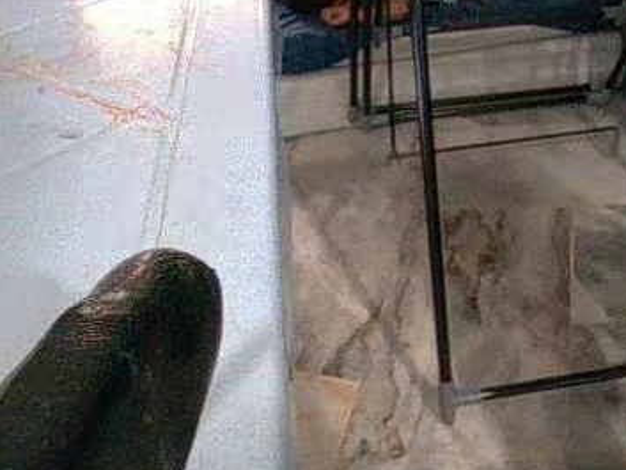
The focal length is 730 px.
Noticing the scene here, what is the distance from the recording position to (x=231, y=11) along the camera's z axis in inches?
13.58

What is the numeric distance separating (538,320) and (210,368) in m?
1.090

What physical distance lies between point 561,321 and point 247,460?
1048 mm

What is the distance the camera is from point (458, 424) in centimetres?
98.2

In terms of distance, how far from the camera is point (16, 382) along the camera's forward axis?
0.071 m

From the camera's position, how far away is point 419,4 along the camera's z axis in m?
0.822

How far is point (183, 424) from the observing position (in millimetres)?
90

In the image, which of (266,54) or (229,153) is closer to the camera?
(229,153)

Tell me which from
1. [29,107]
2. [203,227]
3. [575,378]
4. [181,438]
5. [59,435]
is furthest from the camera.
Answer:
[575,378]

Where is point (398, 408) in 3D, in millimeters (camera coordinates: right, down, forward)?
(121, 246, 1015)

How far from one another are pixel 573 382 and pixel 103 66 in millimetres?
850

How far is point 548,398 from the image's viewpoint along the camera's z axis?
1.001 metres

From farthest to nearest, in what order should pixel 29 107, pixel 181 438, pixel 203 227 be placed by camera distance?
pixel 29 107, pixel 203 227, pixel 181 438

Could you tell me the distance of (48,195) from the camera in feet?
0.773

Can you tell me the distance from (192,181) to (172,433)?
0.508 ft

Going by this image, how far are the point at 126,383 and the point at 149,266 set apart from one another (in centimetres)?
2.1

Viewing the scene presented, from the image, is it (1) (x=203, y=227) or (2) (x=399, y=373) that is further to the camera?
(2) (x=399, y=373)

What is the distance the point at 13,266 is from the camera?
21.0 centimetres

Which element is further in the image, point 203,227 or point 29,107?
point 29,107

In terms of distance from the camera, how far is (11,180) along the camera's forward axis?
24.5cm

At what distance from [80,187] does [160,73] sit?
8.0cm

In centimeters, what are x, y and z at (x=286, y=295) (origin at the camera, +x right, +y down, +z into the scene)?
(-0.7, 1.6, 20.0)

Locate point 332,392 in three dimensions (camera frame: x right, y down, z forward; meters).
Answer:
(0.030, 0.228, 1.051)
